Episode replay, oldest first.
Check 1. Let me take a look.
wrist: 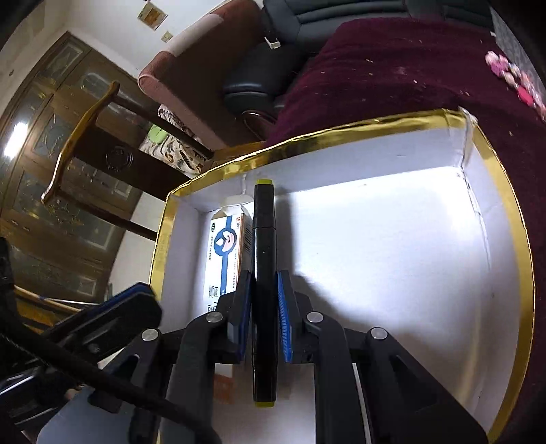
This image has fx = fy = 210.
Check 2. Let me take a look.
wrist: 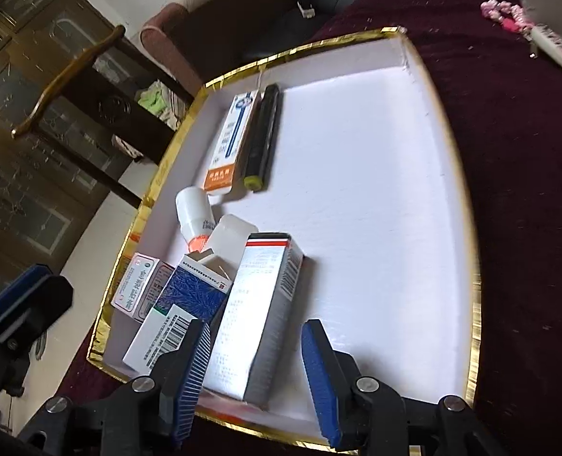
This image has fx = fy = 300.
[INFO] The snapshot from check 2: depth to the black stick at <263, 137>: 24.6 cm
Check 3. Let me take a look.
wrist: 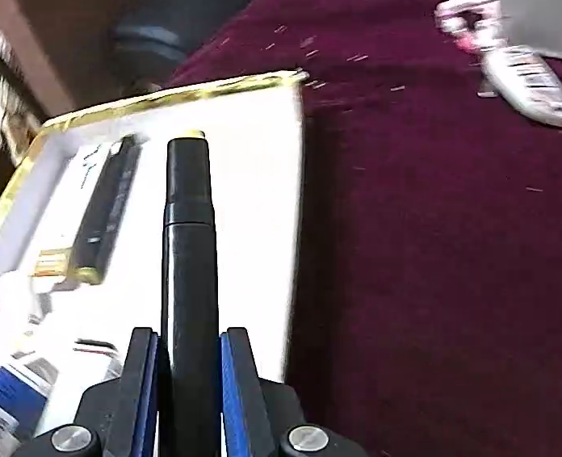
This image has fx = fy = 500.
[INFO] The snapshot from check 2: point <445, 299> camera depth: 12.9 cm
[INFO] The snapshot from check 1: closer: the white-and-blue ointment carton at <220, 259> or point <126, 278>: the white-and-blue ointment carton at <220, 259>
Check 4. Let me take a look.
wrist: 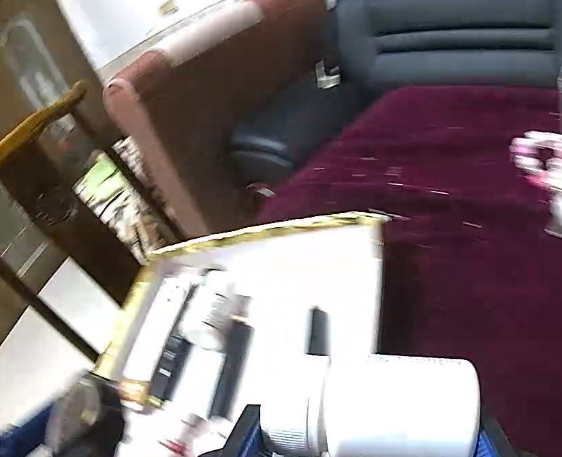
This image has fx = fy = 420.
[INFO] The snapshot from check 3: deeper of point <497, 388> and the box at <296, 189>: the box at <296, 189>
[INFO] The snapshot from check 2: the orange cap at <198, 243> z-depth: 19.8 cm
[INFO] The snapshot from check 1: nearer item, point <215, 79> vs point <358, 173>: point <358, 173>
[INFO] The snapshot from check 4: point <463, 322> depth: 26.7 cm
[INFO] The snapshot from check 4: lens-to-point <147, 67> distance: 114.0 cm
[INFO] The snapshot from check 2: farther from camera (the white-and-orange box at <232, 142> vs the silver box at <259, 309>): the white-and-orange box
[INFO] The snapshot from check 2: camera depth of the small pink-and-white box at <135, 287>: 18.0 cm
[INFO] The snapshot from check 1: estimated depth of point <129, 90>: 193.7 cm
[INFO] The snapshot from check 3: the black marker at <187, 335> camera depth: 11.2 cm
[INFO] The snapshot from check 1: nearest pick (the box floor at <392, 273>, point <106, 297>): the box floor at <392, 273>
